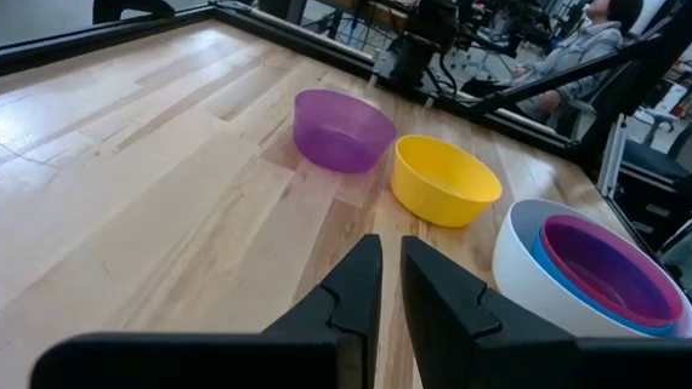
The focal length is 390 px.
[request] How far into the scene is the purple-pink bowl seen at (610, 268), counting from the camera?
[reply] about 37 centimeters
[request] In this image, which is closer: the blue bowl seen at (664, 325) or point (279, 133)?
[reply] the blue bowl seen at (664, 325)
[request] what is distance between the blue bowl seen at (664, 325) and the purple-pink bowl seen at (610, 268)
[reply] about 10 centimeters
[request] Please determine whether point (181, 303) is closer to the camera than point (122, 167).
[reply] yes
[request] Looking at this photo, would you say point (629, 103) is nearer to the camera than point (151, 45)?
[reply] no
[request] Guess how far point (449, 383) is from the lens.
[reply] about 7 centimeters
